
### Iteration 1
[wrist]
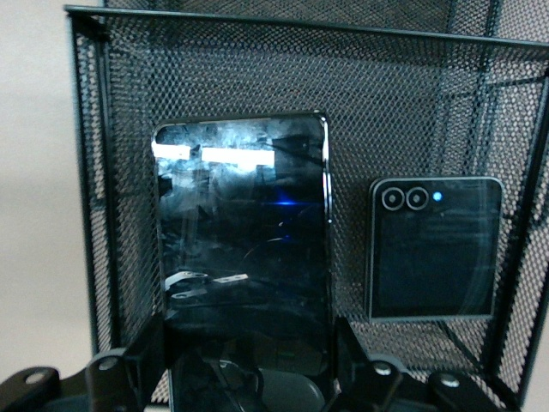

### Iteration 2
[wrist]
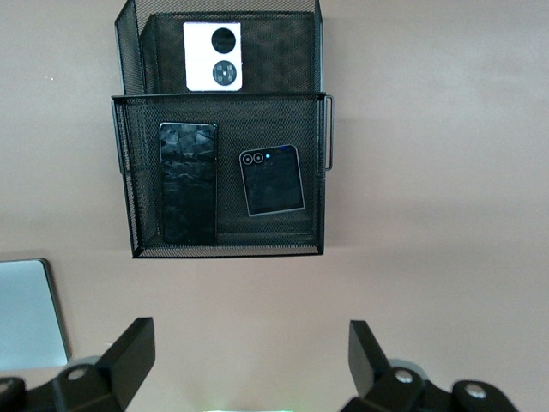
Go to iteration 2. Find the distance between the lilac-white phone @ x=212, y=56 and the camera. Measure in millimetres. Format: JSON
{"answer_mm": 433}
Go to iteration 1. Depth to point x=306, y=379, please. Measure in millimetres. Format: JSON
{"answer_mm": 141}
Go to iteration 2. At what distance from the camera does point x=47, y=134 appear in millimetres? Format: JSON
{"answer_mm": 533}
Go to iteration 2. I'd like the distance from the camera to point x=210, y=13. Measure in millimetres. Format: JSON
{"answer_mm": 491}
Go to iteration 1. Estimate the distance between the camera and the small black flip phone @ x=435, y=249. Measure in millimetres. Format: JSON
{"answer_mm": 181}
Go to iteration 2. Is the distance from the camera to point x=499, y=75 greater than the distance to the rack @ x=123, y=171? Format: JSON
{"answer": true}
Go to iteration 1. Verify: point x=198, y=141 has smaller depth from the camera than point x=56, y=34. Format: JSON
{"answer": true}
